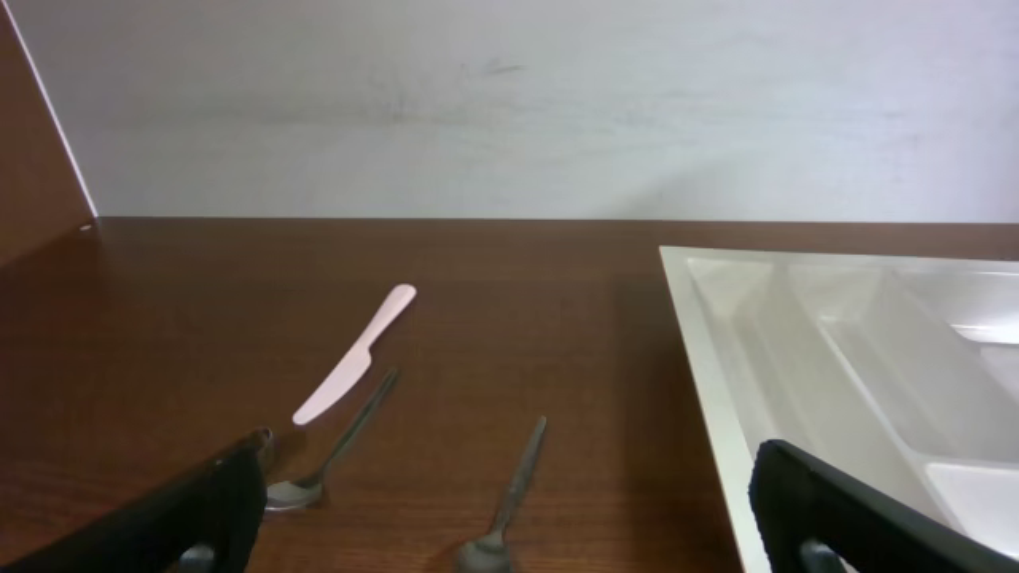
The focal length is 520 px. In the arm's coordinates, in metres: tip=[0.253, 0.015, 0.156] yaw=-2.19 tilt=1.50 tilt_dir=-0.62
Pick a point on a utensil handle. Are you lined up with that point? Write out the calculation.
Utensil handle: pixel (402, 295)
Spot straight below the gripper: below the picture
Gap right in the picture ≈ -0.097 m
Gap up in the picture ≈ 0.327 m
Picture right, in the arm's axes = (cos(yaw), sin(yaw)) = (cos(-2.19), sin(-2.19)) = (-0.580, -0.814)
Picture up, in the arm's axes = (-sin(yaw), cos(yaw)) = (0.814, -0.580)
Move = gap right × picture right + gap up × picture up = -0.097 × (-0.580, -0.814) + 0.327 × (0.814, -0.580) = (0.322, -0.111) m
New position = tip + move = (0.253, 0.015) + (0.322, -0.111) = (0.575, -0.096) m
Length of the move = √(0.322² + (-0.111)²) = 0.341 m
Lined up (within 0.02 m)? 0.341 ≥ 0.02, so no
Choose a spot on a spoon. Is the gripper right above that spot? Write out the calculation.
Spoon: pixel (295, 494)
Spot straight below the gripper: below the picture
Gap right in the picture ≈ -0.118 m
Gap up in the picture ≈ 0.120 m
Picture right, in the arm's axes = (cos(yaw), sin(yaw)) = (cos(-2.19), sin(-2.19)) = (-0.580, -0.814)
Picture up, in the arm's axes = (-sin(yaw), cos(yaw)) = (0.814, -0.580)
Move = gap right × picture right + gap up × picture up = -0.118 × (-0.580, -0.814) + 0.120 × (0.814, -0.580) = (0.166, 0.026) m
New position = tip + move = (0.253, 0.015) + (0.166, 0.026) = (0.419, 0.041) m
Length of the move = √(0.166² + 0.026²) = 0.168 m
Lined up (within 0.02 m)? 0.168 ≥ 0.02, so no
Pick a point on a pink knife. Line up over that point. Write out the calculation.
Pink knife: pixel (355, 363)
Spot straight below the gripper: below the picture
Gap right in the picture ≈ -0.115 m
Gap up in the picture ≈ 0.236 m
Picture right, in the arm's axes = (cos(yaw), sin(yaw)) = (cos(-2.19), sin(-2.19)) = (-0.580, -0.814)
Picture up, in the arm's axes = (-sin(yaw), cos(yaw)) = (0.814, -0.580)
Move = gap right × picture right + gap up × picture up = -0.115 × (-0.580, -0.814) + 0.236 × (0.814, -0.580) = (0.259, -0.043) m
New position = tip + move = (0.253, 0.015) + (0.259, -0.043) = (0.512, -0.028) m
Length of the move = √(0.259² + (-0.043)²) = 0.263 m
Lined up before moving (within 0.02 m)? 0.263 ≥ 0.02, so no
